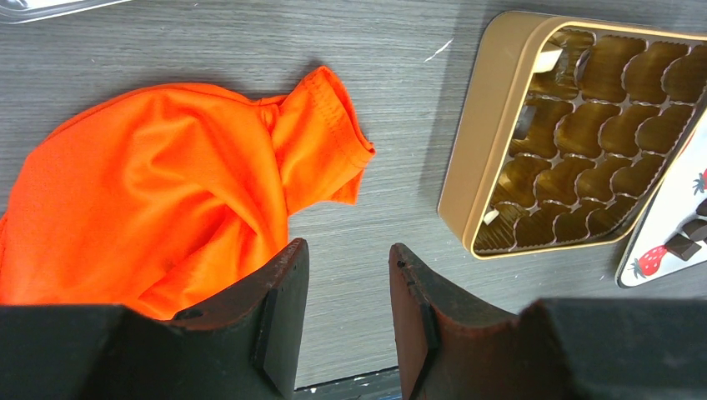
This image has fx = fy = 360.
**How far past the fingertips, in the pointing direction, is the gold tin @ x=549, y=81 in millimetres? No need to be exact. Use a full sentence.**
Along where the gripper points, the separation between its tips and the gold tin @ x=549, y=81 is 146 mm.

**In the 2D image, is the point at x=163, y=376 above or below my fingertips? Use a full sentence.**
In the 2D image, the point at x=163, y=376 is below the fingertips.

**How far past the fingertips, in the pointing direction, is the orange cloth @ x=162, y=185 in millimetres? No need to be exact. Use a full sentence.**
Along where the gripper points, the separation between its tips and the orange cloth @ x=162, y=185 is 72 mm.

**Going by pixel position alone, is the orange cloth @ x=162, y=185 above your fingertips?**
Yes.

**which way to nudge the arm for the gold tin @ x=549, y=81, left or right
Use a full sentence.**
To grasp the gold tin @ x=549, y=81, the jaws have to slide right.

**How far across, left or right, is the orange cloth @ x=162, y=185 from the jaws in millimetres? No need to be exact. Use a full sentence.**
Measured sideways from the fingers, the position of the orange cloth @ x=162, y=185 is 119 mm to the left.

